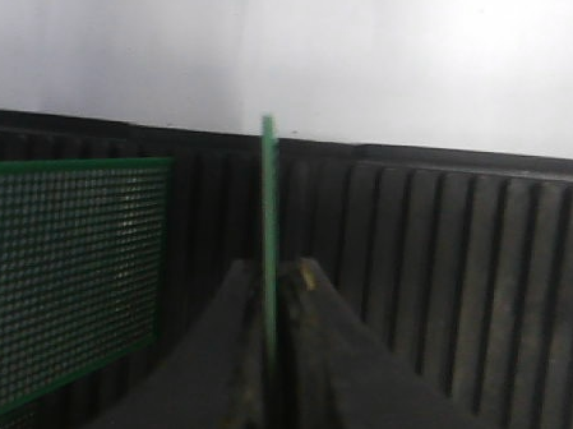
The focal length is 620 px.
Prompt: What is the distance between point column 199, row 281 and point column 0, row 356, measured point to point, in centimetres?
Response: About 6.9cm.

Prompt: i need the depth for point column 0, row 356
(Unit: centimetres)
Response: About 15.1cm.

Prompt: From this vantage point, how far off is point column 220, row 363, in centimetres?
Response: About 8.4cm.

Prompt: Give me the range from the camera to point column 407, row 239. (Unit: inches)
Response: About 7.8in.

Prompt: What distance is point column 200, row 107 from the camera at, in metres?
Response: About 0.236m.

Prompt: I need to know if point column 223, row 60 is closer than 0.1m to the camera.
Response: No.

